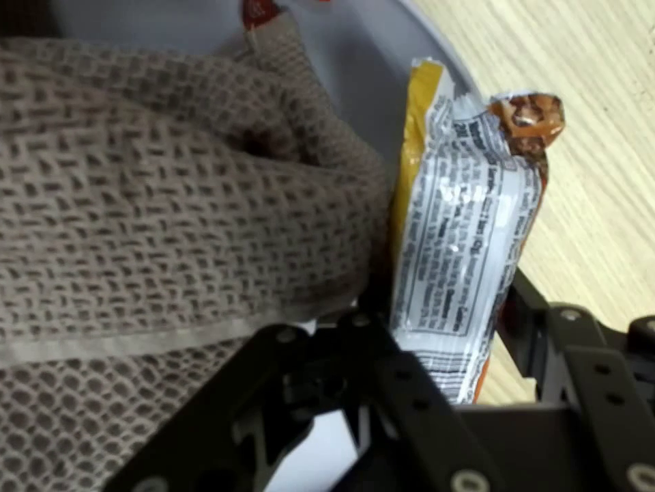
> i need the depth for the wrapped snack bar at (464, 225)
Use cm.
12.9 cm
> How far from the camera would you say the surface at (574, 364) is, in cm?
9.6 cm
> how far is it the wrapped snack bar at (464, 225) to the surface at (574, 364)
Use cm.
4.5 cm
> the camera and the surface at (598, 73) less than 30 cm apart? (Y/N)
Y
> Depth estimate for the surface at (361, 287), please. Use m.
0.145 m
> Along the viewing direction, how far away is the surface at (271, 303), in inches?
5.3 in
